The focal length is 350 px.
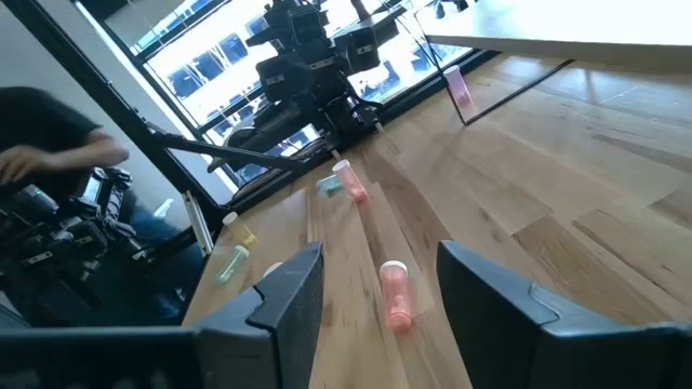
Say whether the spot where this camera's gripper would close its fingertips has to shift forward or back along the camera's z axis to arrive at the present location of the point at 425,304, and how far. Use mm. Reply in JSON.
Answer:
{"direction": "forward", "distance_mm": 202}

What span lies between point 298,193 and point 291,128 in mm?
468

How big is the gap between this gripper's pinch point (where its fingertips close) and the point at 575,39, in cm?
19.5

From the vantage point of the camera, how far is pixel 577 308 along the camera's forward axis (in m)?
0.066

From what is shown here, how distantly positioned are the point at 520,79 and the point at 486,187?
277 millimetres

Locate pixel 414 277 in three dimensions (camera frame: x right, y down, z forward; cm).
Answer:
(6.1, 8.2, 34.5)

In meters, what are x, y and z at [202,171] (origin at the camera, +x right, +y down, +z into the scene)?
(-0.339, -0.052, 0.786)

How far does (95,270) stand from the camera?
0.807 meters

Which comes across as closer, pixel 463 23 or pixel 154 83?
pixel 463 23

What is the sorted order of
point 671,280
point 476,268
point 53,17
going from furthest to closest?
point 53,17, point 671,280, point 476,268

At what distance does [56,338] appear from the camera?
34 millimetres

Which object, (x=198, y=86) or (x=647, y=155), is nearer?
(x=647, y=155)

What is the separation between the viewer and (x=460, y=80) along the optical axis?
1.956 ft

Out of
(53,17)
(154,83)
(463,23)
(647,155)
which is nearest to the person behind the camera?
(647,155)

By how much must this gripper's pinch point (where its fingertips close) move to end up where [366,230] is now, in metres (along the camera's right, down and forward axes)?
(0.006, 0.029, 0.347)

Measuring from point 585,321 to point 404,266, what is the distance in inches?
12.19

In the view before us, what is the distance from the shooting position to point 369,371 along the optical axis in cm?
28.8

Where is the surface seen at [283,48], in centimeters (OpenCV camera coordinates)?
(-11.1, -23.4, 55.8)

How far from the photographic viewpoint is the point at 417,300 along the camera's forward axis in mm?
319

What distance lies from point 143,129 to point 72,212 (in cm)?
28.7

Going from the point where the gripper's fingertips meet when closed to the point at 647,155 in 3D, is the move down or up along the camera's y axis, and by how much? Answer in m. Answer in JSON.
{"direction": "up", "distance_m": 0.054}

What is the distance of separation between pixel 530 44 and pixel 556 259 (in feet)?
0.547

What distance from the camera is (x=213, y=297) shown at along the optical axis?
0.534 meters

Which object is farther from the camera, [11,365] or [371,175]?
[371,175]

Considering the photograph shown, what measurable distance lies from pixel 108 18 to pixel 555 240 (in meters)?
3.534

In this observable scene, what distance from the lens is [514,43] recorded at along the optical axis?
27.5cm

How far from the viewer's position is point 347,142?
74.9 cm
